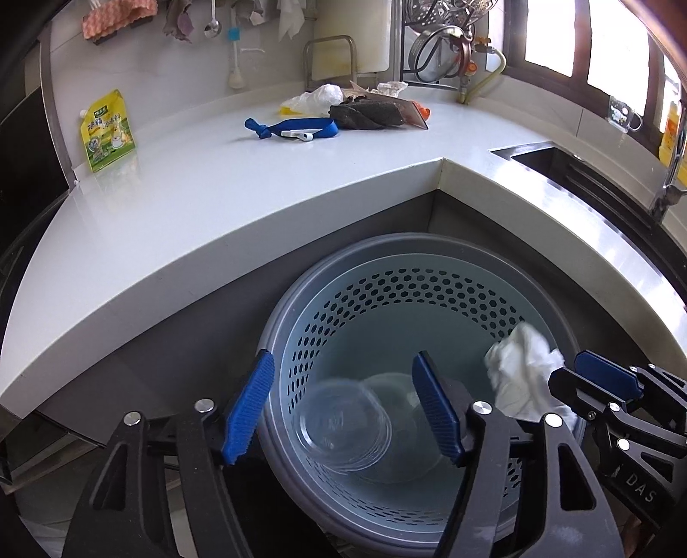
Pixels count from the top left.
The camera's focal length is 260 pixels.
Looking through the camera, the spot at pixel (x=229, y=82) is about 46.9 centimetres away.
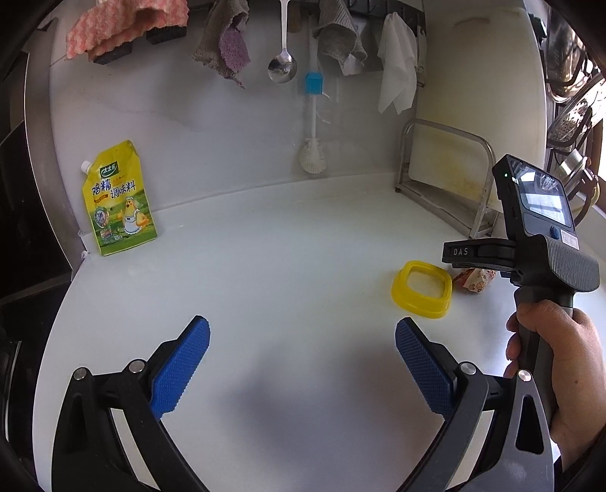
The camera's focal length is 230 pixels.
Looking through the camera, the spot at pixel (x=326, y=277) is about 26.4 centimetres away.
